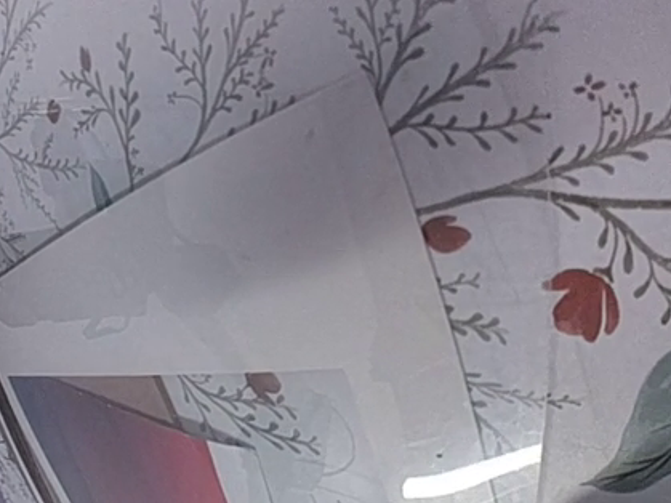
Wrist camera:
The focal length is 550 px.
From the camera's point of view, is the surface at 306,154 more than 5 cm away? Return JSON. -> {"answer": true}
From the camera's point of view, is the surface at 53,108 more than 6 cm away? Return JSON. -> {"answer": true}
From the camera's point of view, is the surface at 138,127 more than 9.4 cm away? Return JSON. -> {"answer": true}
